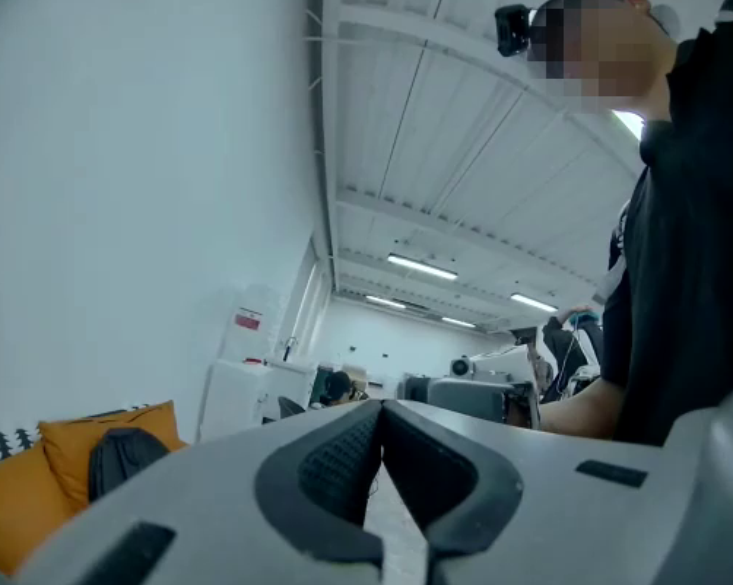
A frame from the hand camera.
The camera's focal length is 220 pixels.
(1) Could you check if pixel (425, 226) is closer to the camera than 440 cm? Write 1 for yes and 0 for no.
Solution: 1
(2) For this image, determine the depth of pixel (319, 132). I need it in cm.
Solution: 161.2 cm
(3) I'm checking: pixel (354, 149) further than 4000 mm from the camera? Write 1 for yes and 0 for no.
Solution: 0
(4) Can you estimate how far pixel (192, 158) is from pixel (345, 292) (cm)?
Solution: 417.1 cm
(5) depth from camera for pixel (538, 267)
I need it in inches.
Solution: 97.1 in
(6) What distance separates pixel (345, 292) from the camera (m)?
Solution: 4.727 m
